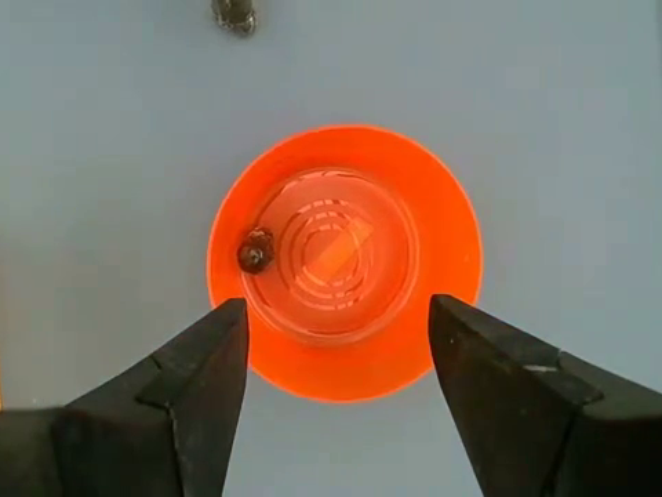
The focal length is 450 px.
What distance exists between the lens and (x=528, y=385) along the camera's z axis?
7.1 cm

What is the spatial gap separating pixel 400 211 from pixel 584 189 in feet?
0.345

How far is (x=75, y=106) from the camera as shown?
0.670 feet

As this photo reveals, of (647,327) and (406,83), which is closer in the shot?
(406,83)

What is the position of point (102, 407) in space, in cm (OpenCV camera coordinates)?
(-2.9, 2.0, 5.5)

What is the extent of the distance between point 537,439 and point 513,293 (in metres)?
0.194

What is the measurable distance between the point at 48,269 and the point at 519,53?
0.864 ft

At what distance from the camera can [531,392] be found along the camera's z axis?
0.071 metres

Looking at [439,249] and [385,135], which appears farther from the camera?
[439,249]

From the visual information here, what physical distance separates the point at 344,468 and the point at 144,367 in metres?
0.205

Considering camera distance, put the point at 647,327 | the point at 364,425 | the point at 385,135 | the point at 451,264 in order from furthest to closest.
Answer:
1. the point at 647,327
2. the point at 364,425
3. the point at 451,264
4. the point at 385,135

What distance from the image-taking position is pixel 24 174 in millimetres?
202

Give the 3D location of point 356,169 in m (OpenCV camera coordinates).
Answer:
(0.012, -0.040, 0.227)

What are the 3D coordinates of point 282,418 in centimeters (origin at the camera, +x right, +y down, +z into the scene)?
(-2.6, 8.9, 23.4)

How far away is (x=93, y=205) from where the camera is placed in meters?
0.209

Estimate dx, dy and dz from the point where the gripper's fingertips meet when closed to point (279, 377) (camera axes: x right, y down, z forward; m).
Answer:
(-0.024, 0.037, 0.082)

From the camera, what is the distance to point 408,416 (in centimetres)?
24.7

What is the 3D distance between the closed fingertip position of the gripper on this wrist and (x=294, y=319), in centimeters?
12.2

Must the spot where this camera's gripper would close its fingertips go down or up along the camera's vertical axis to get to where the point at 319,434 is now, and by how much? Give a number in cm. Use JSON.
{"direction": "down", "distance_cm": 8.0}

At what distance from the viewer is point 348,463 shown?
24.2 centimetres

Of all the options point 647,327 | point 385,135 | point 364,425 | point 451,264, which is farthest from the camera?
point 647,327

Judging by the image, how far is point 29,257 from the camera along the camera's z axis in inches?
8.10

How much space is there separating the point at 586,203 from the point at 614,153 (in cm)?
3.1

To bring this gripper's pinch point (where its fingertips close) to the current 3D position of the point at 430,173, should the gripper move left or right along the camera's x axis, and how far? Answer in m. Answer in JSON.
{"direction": "right", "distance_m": 0.041}

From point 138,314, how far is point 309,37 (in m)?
0.162

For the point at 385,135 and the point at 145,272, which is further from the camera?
the point at 145,272

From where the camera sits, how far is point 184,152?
21.5 centimetres
